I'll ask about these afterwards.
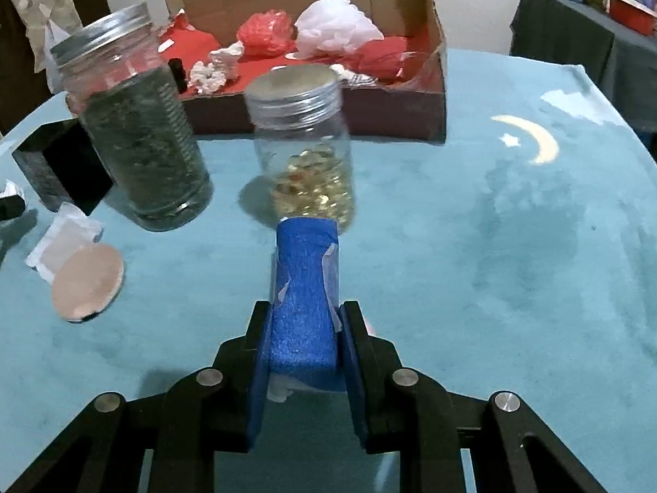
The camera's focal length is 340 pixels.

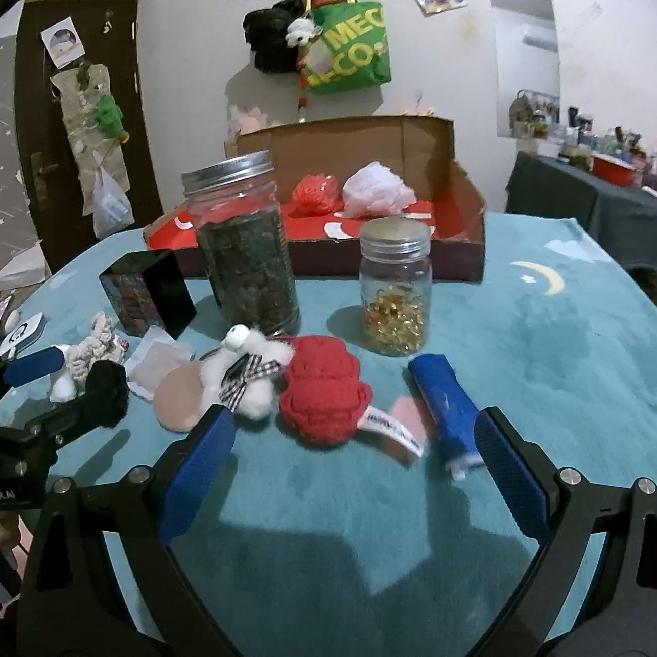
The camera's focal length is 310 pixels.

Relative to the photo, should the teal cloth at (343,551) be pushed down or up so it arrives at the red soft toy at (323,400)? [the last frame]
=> up
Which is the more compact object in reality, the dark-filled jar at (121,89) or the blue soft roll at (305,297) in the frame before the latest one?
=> the blue soft roll
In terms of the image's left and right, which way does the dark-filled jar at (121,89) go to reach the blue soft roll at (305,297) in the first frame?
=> right
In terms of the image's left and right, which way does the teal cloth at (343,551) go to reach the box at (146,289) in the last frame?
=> left
